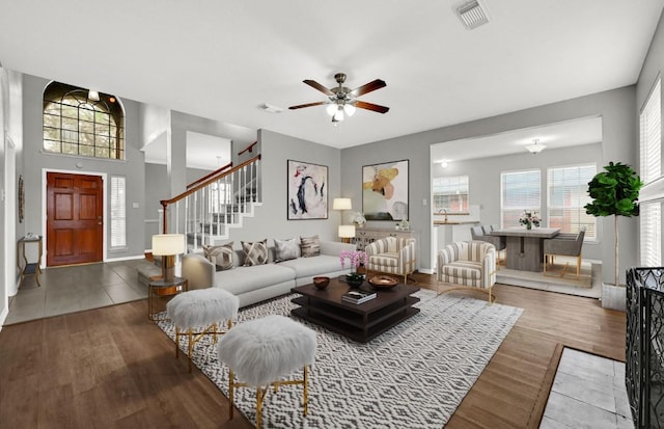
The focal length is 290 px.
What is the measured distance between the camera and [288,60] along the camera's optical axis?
3074mm

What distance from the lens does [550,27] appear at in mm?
2547

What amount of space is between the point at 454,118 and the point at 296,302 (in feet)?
13.4

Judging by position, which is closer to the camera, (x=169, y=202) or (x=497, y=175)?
(x=169, y=202)

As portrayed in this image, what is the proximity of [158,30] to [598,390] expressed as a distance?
178 inches

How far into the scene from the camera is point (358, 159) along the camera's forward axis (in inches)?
278

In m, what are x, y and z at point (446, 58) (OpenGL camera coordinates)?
(1.20, 1.63, -3.04)

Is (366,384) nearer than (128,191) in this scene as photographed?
Yes

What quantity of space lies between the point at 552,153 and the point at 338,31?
742 centimetres

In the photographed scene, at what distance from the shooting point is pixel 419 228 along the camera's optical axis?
6.04m

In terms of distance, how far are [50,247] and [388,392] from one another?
802 centimetres

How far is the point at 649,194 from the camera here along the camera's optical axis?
2314 millimetres

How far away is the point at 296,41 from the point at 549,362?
11.8 feet

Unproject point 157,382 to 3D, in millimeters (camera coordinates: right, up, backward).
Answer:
(-1304, -1253, -2164)

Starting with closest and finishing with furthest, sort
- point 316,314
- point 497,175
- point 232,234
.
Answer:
point 316,314, point 232,234, point 497,175

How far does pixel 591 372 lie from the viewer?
7.52 feet

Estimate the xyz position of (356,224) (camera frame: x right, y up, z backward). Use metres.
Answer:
(0.59, -0.25, -7.00)

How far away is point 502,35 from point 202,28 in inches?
106

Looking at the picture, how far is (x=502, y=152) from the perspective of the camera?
306 inches

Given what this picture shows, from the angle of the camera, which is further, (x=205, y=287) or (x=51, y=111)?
(x=51, y=111)

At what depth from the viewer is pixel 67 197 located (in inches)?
263

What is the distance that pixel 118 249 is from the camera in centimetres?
738

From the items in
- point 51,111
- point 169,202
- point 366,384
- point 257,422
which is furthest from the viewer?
point 51,111
